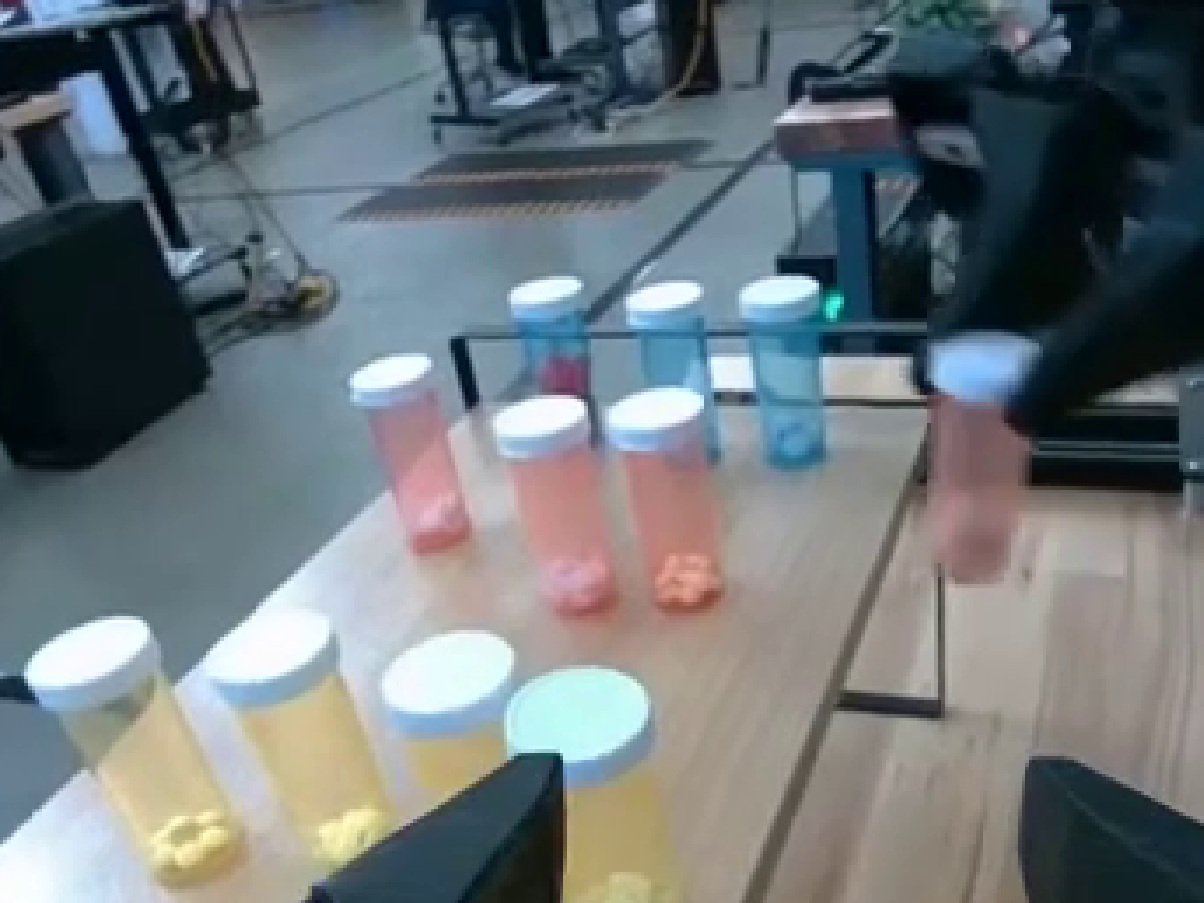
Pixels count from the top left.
**Is it true that the white cap at (582, 715) is closer to the camera than the pink medicine bottle at (544, 425)?**
yes

**Pulled directly away from the camera, would the white cap at (582, 715) lead the way ahead of the pink medicine bottle at (544, 425)?**
no

**With image rows numbered from the top starting at zero, is the row number of the pink medicine bottle at (544, 425) larger than that of the white cap at (582, 715)?**
no

